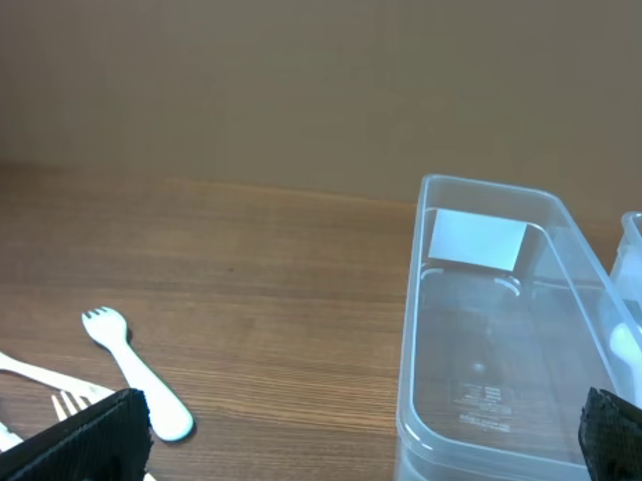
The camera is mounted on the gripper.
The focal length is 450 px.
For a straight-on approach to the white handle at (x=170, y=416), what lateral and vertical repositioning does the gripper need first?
124 millimeters to the left; 145 millimeters down
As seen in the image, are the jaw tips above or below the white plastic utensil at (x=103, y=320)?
below
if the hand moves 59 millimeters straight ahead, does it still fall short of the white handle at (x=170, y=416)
yep
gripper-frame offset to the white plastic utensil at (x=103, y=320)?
207 millimeters to the left; 131 millimeters down; 220 millimeters forward
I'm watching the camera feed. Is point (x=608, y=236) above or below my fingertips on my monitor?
above
